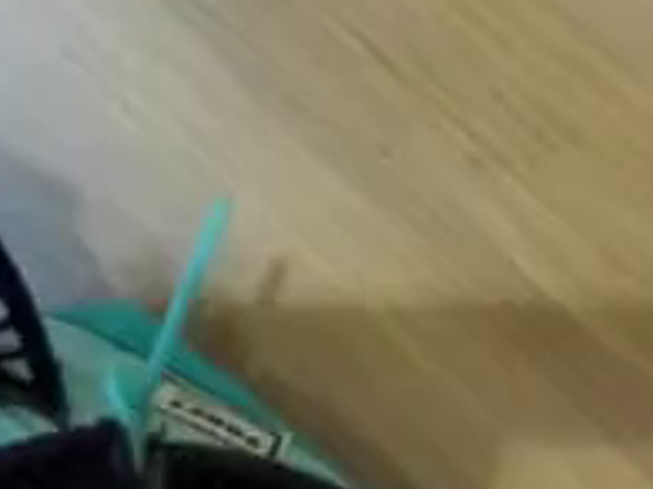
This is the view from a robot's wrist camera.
> Depth of the surface at column 467, row 195 from the viewer in millimetres? Format: JSON
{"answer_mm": 317}
> i need the depth for the surface at column 440, row 45
In millimetres, please. Format: JSON
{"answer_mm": 321}
> Depth estimate for the surface at column 282, row 269, please. In millimetres, please. Format: JSON
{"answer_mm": 312}
> The surface at column 631, row 447 — depth in millimetres? Format: JSON
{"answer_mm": 311}
